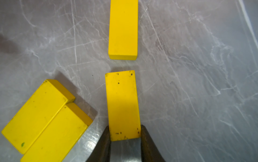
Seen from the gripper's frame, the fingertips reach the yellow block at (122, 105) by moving 4 mm left, 28 mm up and 5 mm forward.
